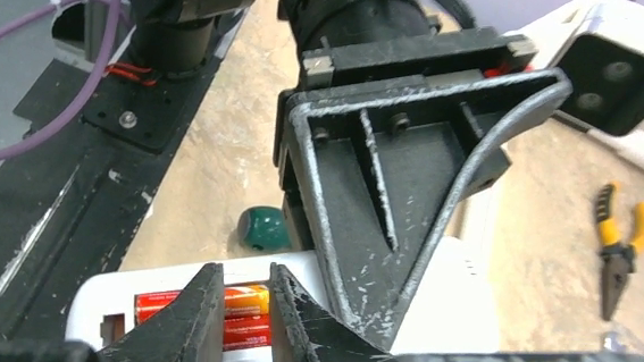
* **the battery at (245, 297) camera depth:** 155 mm
